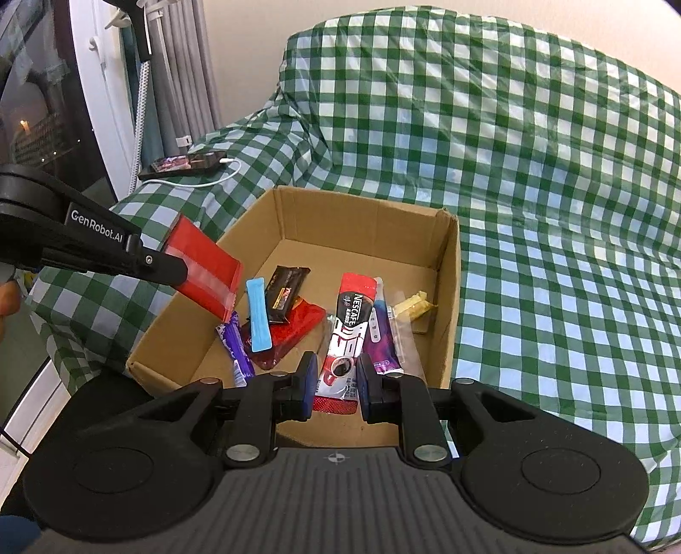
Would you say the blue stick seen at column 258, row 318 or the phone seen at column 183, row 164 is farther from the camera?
phone
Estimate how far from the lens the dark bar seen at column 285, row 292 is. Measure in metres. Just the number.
0.417
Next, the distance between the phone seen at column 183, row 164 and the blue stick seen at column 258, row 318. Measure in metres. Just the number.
0.307
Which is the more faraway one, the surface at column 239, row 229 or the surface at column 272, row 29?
surface at column 272, row 29
